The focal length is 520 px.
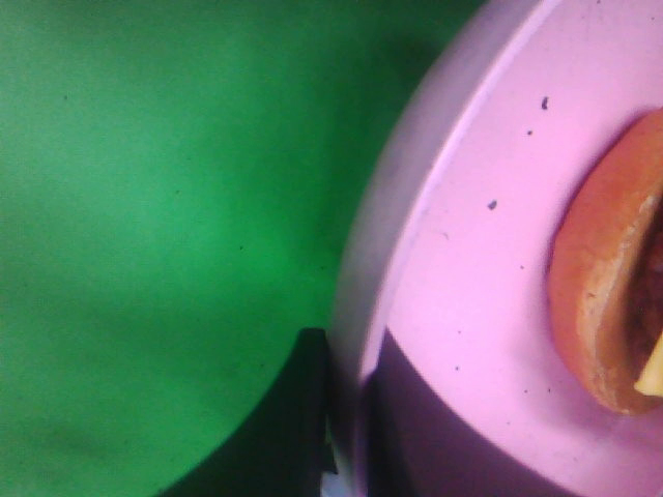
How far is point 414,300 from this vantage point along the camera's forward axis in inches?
4.80

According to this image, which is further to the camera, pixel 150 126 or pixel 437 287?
pixel 150 126

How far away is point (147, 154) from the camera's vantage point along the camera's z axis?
7.25 inches

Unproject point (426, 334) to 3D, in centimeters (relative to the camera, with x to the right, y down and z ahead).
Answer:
(2.3, 2.6, 12.7)

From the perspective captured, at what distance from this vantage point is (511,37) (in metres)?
0.080

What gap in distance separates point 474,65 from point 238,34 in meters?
0.128

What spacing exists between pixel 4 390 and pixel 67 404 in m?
0.022

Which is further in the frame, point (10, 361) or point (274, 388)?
point (10, 361)

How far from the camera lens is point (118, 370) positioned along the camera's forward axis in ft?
0.667

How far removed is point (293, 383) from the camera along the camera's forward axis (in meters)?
0.088

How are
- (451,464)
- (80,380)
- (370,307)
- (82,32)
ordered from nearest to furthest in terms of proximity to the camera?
(451,464) → (370,307) → (82,32) → (80,380)

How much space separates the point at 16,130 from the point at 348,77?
12.3 cm

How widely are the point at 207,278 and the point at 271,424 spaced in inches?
5.54

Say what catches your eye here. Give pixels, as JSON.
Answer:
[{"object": "pink plate", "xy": [465, 280]}]

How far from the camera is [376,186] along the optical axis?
0.095 meters

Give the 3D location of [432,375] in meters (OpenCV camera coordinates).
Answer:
(0.025, 0.037, 0.131)

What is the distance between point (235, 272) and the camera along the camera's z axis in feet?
0.709

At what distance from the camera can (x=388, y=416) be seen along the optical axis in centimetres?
7.9
